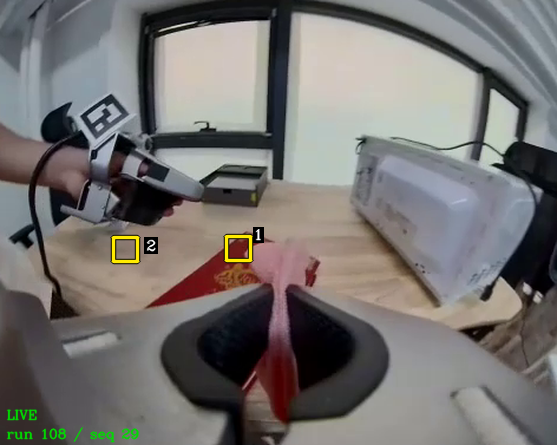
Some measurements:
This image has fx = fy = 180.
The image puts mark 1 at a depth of 0.35m.
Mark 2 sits 0.36m from the camera.
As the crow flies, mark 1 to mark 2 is 0.30m.
